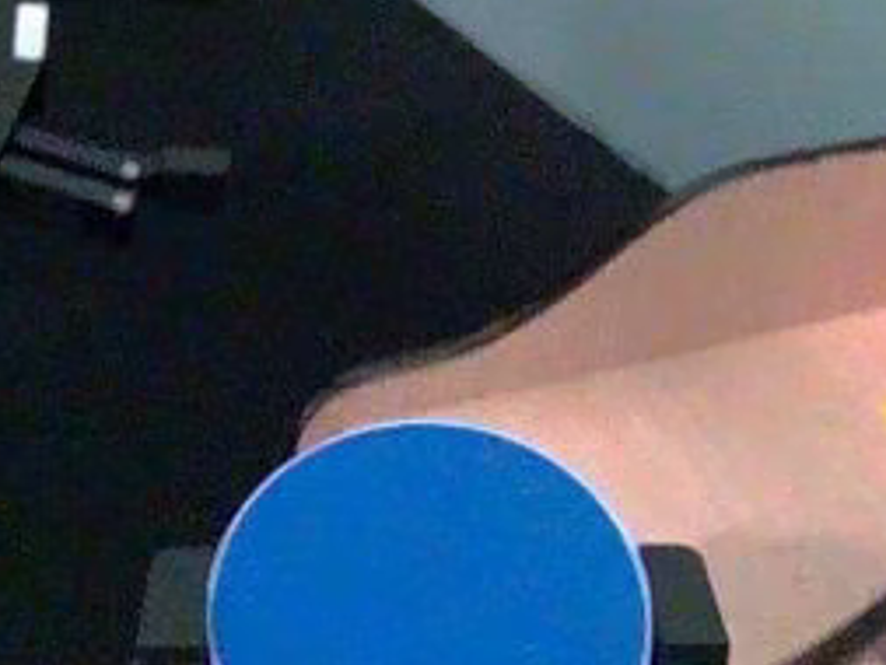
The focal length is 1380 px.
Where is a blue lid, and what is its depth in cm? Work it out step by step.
Location: (428, 603)
Endpoints: (211, 621), (649, 621)
Span in pixels = 649 - 211 = 438 px
Actual span ~ 4.5 cm
Depth = focal length * actual span / span in pixels = 1380 * 4.5 / 438 = 14.2 cm
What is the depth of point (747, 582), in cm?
29.7
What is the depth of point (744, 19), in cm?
53.4
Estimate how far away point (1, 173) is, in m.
0.358
